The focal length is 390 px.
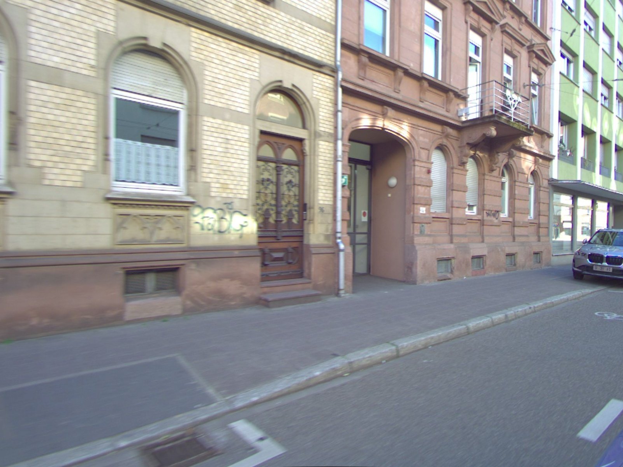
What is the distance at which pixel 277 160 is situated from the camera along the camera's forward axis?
7561mm

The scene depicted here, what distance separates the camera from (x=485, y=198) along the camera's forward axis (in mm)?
12131

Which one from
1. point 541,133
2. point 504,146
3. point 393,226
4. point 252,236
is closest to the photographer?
point 252,236

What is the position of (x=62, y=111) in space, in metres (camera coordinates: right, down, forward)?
(-3.25, -1.53, 5.21)

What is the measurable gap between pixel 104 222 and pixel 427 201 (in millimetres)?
7539

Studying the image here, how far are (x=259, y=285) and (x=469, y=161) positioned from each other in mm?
8210

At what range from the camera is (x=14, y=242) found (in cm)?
496

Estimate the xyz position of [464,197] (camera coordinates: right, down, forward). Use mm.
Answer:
(4583, -1019, 11315)

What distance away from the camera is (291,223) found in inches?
305

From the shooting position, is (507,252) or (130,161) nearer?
(130,161)

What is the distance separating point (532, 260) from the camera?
14.0 metres

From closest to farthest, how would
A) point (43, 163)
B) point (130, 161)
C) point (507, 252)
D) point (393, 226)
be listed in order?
point (43, 163) < point (130, 161) < point (393, 226) < point (507, 252)

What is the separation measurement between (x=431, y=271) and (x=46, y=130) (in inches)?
335

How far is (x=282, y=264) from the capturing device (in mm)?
7657

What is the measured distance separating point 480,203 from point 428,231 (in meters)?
3.15

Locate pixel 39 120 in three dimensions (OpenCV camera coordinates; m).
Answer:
(-3.44, -1.38, 5.07)

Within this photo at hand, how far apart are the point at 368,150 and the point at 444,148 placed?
219 cm

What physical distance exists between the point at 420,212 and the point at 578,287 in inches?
172

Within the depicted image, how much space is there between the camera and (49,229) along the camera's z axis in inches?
204

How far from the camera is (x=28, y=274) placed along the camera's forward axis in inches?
195

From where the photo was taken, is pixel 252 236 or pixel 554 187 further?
pixel 554 187

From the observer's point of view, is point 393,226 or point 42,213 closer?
point 42,213

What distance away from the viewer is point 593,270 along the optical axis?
10945 millimetres
